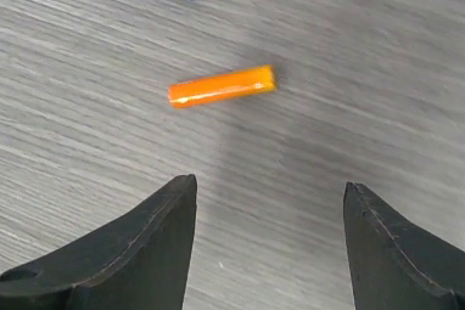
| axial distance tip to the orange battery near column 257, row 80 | 53 mm. |
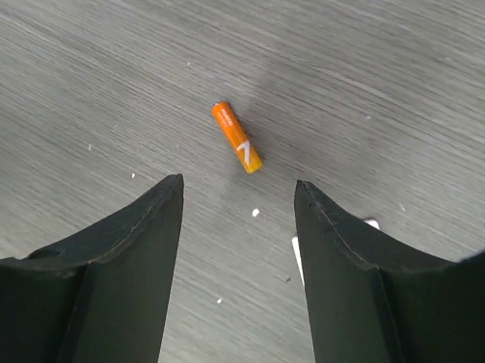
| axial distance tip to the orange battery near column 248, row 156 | 46 mm. |
